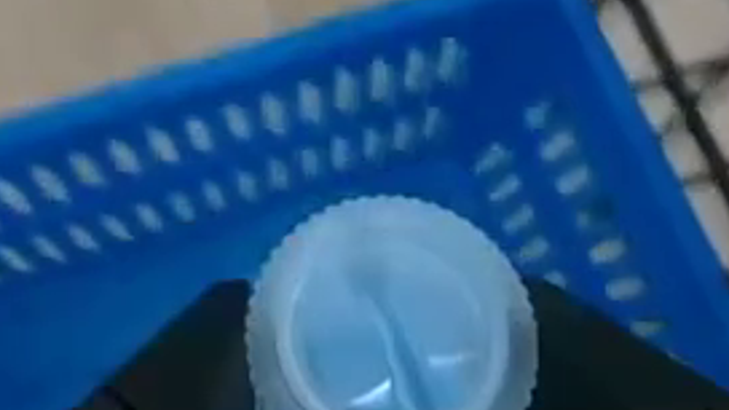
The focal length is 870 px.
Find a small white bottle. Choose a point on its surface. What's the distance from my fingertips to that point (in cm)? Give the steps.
Where the fingertips would meet: pixel (374, 313), depth ≈ 10.9 cm
Small white bottle: pixel (389, 325), depth ≈ 8.5 cm
Ahead = object depth - fingertip depth = 8.5 - 10.9 = -2.4 cm
Right of the fingertips ≈ -0.1 cm
Down from the fingertips ≈ -0.3 cm
Straight-line distance = √(ahead² + right² + down²) = √((-2.4)² + (-0.1)² + (-0.3)²) = 2.4 cm
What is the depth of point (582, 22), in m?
0.144
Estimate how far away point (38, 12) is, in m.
0.206
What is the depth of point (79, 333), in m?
0.180
